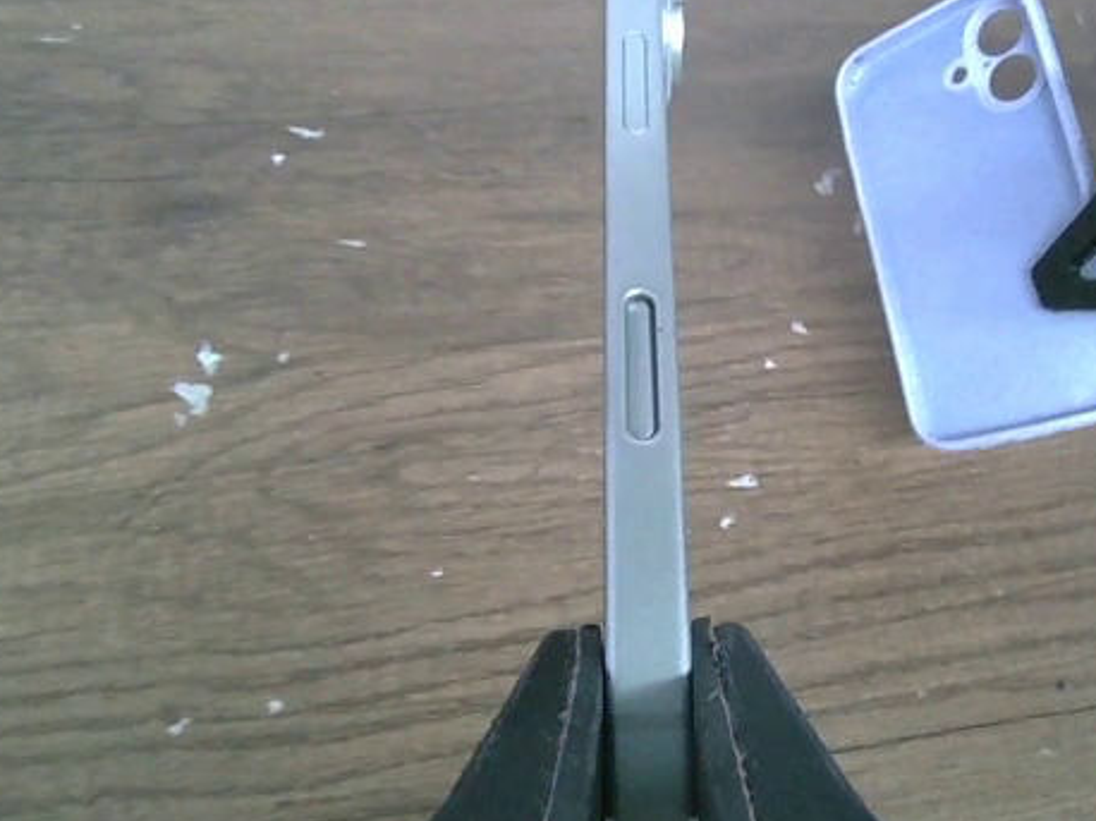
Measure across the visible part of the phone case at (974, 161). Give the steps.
Physical size ≈ 15.7 cm
Opposite edges: (936, 6), (1043, 433)
Size in the image = √((1043 - 936)² + (433 - 6)²) = 440 px
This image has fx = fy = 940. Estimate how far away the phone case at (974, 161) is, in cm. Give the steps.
Depth = focal length × physical size / size in the image = 940 × 15.7 / 440 = 33.5 cm
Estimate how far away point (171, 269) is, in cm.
36.1
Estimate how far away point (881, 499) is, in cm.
33.4
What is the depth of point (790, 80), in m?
0.47
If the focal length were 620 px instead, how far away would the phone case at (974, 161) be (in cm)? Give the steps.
Depth = focal length × physical size / size in the image = 620 × 15.7 / 440 = 22.1 cm
